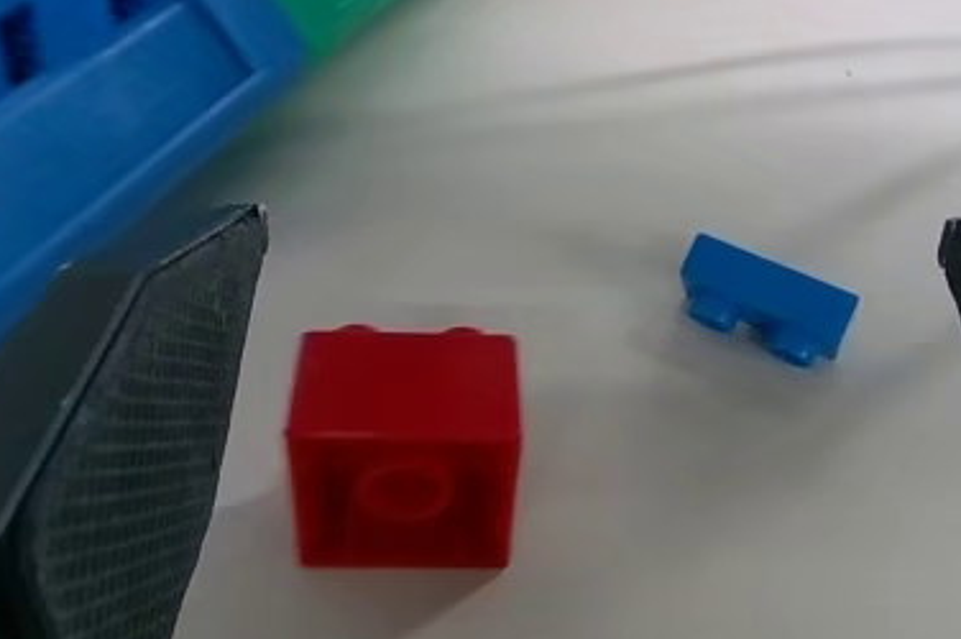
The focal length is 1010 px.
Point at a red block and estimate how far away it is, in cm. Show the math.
Location: (402, 423)
Edges: (287, 447), (520, 447)
Apparent size = 520 - 287 = 233 px
Physical size ~ 3.0 cm
Distance = focal length * physical size / apparent size = 1010 * 3.0 / 233 = 13.0 cm
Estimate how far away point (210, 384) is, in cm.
8.6
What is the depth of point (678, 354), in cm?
18.4
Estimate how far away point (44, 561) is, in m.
0.059
